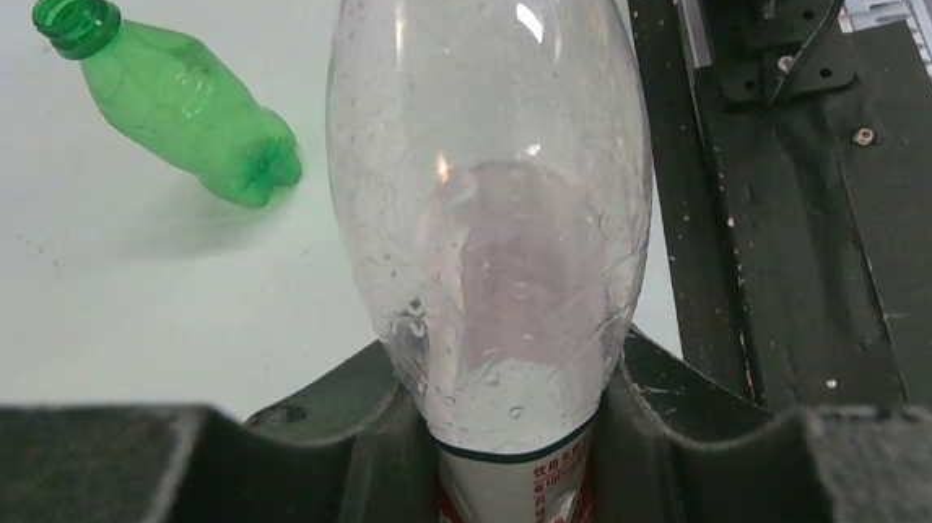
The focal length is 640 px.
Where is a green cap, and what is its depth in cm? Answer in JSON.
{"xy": [74, 18], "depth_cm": 27.1}
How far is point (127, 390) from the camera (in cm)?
36.8
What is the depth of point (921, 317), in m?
0.291
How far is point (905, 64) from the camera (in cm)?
34.3
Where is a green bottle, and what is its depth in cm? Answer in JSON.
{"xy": [165, 91], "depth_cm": 30.3}
